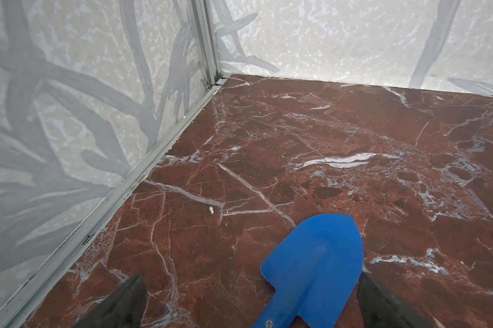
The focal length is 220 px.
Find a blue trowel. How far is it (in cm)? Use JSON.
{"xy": [313, 266], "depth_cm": 17.0}
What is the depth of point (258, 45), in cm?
42.4
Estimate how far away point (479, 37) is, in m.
0.313
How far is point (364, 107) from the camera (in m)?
0.321
